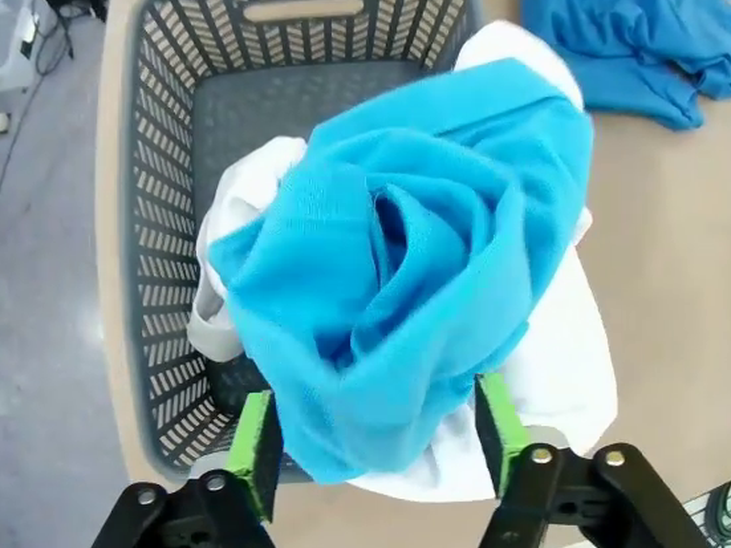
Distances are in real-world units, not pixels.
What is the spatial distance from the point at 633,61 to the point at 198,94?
40.5cm

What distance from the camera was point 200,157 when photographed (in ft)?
1.213

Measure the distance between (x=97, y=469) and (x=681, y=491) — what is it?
143.9 centimetres

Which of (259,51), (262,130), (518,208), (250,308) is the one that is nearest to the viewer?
(518,208)

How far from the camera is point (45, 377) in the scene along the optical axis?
1.206 metres

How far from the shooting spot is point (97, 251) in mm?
369

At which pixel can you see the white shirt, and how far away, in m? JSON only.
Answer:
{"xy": [560, 350], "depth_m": 0.255}

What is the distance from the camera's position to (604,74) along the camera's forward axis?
1.231 ft

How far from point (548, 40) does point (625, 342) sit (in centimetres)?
28.0

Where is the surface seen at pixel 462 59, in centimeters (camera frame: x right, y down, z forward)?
(5.7, -12.8, 26.2)

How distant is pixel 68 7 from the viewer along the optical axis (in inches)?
49.09

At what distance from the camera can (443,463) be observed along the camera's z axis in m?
0.237

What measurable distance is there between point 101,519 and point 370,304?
1501mm

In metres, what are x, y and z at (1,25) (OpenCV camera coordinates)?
(-1.354, -0.892, 1.220)

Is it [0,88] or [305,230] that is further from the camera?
[0,88]

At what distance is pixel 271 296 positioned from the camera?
19.3 cm

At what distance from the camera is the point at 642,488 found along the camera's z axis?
0.081 meters

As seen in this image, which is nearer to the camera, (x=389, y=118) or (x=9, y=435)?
(x=389, y=118)
